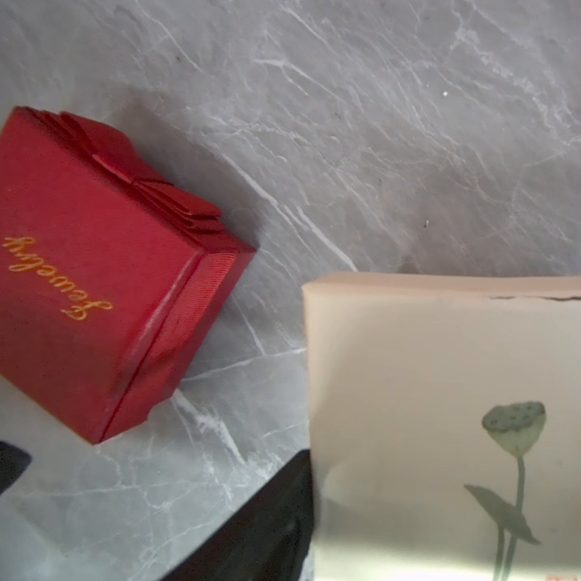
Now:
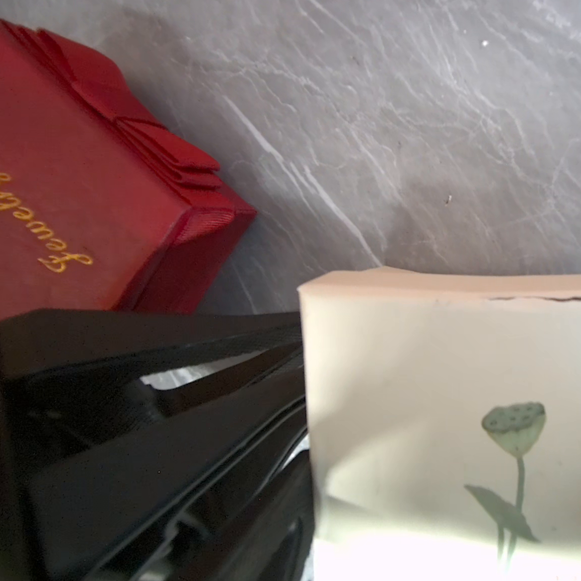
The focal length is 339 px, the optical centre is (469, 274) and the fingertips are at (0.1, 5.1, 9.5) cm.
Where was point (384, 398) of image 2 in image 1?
[385, 397]
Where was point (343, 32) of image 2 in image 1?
[325, 94]
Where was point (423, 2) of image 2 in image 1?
[391, 65]
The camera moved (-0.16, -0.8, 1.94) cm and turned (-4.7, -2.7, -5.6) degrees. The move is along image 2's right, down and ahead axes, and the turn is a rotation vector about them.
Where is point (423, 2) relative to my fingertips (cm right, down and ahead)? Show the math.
Match in image 1: (391, 65)
Lens distortion: small
Without the rotation = (391, 65) rotated by (4.7, 2.7, 5.6) degrees = (427, 20)
Shift in y = 20 - 2 = 18 px
Pixels from centre = 20 - 274 = -254 px
Depth = (focal length · move down - pixels from centre · move ahead) / shift = (339 · (-0.8) - (-254) · 1.94) / 18 = (-271.2 - (-492.76)) / 18 = 221.56 / 18 = 12.3 cm
Right of the camera ≈ -1.7 cm
Down from the camera ≈ -9.2 cm
Offset = (right, down, depth) - fingertips = (-1.7, -9.2, 12.3) - (0.1, 5.1, 9.5) = (-1.8, -14.3, 2.8) cm
Between the fingers? no
